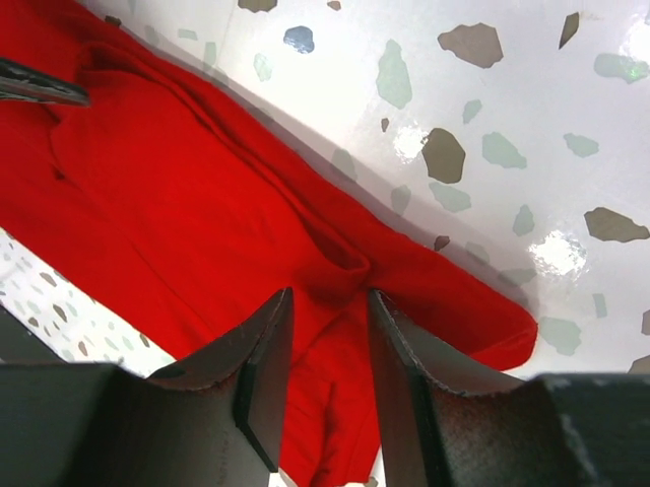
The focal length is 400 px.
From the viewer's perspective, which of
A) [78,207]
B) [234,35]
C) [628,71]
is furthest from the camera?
[78,207]

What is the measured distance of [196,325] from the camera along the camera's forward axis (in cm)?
25.2

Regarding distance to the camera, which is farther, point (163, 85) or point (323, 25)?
point (163, 85)

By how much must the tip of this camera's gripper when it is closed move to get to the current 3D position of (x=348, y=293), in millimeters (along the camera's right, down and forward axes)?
(8, -1, 8)

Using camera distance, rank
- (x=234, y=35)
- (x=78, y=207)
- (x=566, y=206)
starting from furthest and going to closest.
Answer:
(x=78, y=207) > (x=234, y=35) > (x=566, y=206)

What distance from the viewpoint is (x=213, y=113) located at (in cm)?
16.8

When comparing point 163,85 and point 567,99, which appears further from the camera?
point 163,85

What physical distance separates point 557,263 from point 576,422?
0.133 m

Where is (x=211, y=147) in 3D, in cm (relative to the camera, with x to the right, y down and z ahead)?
(-5.2, -4.4, 17.0)

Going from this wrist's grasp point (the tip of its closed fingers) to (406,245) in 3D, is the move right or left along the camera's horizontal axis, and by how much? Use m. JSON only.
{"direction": "right", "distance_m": 0.029}

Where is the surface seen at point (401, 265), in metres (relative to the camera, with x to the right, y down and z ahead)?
(0.025, 0.006, 0.147)

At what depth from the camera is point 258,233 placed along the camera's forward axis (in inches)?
6.68

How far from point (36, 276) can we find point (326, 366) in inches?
12.01

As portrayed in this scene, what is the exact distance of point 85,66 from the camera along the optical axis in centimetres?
17.2

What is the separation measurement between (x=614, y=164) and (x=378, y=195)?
0.082 meters

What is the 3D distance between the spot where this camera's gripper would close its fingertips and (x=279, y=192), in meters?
0.046

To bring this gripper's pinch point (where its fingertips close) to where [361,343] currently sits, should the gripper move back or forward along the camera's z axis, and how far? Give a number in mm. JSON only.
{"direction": "forward", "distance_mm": 29}

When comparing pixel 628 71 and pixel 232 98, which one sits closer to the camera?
pixel 628 71

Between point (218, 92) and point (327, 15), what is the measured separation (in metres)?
0.056

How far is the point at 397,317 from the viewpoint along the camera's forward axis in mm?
115

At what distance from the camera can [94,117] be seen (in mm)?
190

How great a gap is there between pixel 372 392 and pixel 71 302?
0.925 feet

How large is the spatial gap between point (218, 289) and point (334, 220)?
0.091 meters

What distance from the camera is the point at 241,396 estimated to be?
67mm

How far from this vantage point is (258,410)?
0.080 metres

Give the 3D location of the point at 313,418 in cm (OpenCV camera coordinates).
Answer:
(-1.2, 10.2, 24.0)

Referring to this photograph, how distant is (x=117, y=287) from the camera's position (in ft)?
0.907
